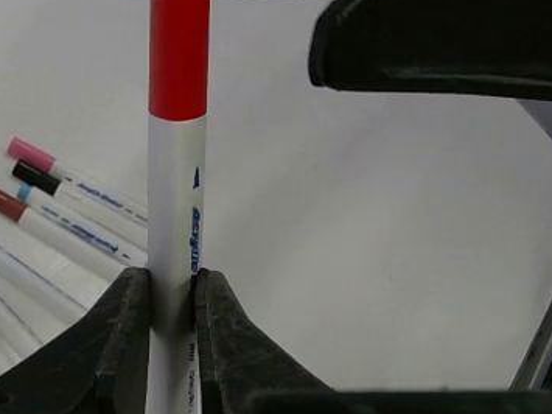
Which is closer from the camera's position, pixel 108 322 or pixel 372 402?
pixel 372 402

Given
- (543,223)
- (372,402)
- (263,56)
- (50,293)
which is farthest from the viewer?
(543,223)

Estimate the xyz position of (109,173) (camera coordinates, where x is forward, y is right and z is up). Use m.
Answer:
(0.407, -0.114, 0.023)

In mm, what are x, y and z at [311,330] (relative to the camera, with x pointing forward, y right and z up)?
(441, 24, -88)

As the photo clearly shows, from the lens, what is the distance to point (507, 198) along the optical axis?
61.4 centimetres

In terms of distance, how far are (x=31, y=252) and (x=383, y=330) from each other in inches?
10.43

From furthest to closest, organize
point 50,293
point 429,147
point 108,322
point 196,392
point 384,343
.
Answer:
point 429,147, point 384,343, point 50,293, point 196,392, point 108,322

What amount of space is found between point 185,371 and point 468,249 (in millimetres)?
449

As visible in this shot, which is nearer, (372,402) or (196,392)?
(372,402)

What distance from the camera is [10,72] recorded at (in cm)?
39.7

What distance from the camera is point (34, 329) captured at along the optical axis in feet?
1.119

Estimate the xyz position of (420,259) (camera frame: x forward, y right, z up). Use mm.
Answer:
(524, 118, -43)

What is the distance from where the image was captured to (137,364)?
11.3 centimetres

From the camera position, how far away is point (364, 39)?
95 millimetres

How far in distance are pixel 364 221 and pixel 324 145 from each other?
0.072 metres

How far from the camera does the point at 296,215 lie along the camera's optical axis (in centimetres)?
47.5

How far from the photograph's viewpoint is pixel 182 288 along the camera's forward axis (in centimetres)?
14.2

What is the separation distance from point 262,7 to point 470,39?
1.543 ft

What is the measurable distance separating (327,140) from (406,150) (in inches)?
3.43

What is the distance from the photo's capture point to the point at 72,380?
3.08 inches

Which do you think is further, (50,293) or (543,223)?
(543,223)

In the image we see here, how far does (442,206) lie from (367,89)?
48.2cm

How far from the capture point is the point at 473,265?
0.553 meters
